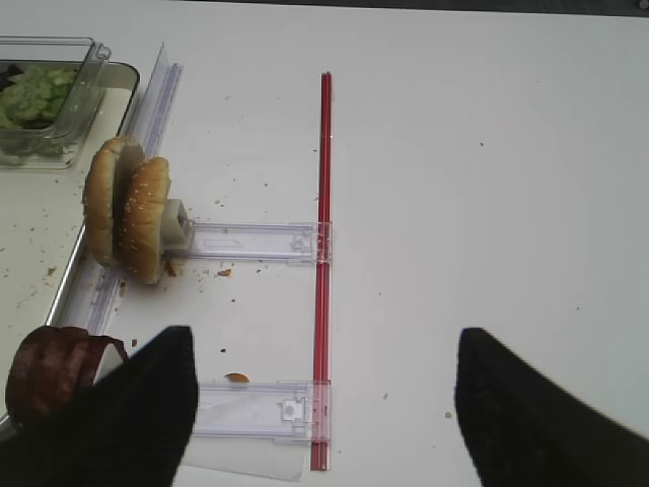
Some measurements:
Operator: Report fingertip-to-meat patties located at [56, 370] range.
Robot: It measures 21.6 cm.
